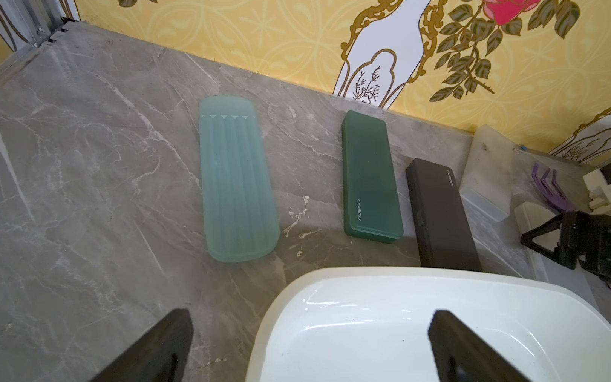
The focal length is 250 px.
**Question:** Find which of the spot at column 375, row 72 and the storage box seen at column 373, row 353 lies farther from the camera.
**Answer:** The spot at column 375, row 72.

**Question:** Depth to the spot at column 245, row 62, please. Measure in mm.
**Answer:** 440 millimetres.

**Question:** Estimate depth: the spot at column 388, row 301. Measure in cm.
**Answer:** 24.7 centimetres.

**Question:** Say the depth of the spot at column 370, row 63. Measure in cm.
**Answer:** 43.9 centimetres.

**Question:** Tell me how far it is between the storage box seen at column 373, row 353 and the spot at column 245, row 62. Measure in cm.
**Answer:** 44.2 centimetres.

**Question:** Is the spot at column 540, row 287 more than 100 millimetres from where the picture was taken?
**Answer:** Yes.

